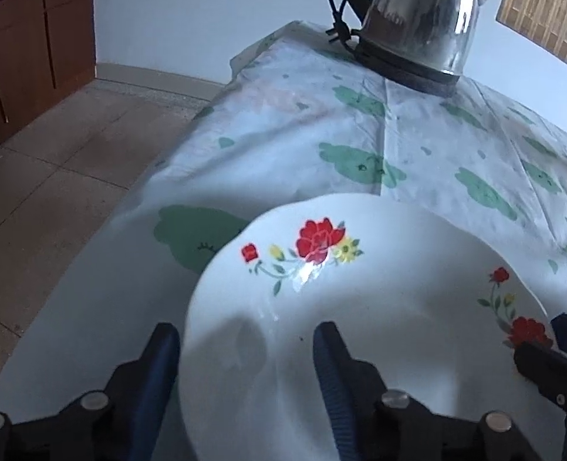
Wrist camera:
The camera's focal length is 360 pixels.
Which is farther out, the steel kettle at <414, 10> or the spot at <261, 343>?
In this photo, of the steel kettle at <414, 10> and the spot at <261, 343>, the more distant one is the steel kettle at <414, 10>.
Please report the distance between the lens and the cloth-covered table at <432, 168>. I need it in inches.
Looking through the camera, the cloth-covered table at <432, 168> is about 10.9 in away.
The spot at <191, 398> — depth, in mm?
Measured from the camera, the spot at <191, 398> is 93 mm away.
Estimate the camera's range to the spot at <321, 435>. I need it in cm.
The spot at <321, 435> lies at roughly 11.7 cm from the camera.
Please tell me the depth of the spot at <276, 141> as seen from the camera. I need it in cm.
From the viewpoint of this photo, the spot at <276, 141> is 25.1 cm away.
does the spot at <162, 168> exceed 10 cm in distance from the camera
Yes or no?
yes
